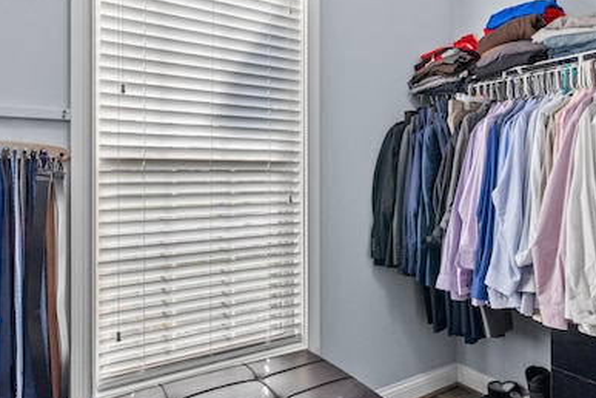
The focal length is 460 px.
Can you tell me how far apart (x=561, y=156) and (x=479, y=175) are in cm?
34

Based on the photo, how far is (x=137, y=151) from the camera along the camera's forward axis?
1.73 meters

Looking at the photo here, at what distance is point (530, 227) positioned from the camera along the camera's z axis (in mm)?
1692

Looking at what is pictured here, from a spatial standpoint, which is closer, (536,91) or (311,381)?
(311,381)

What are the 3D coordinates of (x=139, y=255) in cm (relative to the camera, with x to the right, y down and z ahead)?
(-61, 21, 175)

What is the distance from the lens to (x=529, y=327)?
94.5 inches

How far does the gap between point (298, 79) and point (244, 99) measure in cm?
30

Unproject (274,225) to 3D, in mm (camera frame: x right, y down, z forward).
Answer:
(-110, 119, 2107)

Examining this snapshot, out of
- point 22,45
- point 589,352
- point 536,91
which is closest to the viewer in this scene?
point 22,45

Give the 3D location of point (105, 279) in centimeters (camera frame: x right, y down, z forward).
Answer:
(-71, 30, 169)

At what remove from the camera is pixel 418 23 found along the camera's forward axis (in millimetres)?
2509

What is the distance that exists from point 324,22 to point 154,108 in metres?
0.94

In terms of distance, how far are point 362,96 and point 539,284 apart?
46.3 inches

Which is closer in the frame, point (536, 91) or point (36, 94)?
point (36, 94)

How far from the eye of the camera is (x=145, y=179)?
5.75 ft

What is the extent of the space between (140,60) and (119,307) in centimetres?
94

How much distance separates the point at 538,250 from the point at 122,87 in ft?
5.29

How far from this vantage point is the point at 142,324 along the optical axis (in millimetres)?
1782

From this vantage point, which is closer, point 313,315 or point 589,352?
point 589,352

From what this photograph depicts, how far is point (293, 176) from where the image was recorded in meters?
2.15

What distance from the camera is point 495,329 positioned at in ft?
7.19

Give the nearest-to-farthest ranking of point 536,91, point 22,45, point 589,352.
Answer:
point 22,45
point 589,352
point 536,91

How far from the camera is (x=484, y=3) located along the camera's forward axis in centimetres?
252
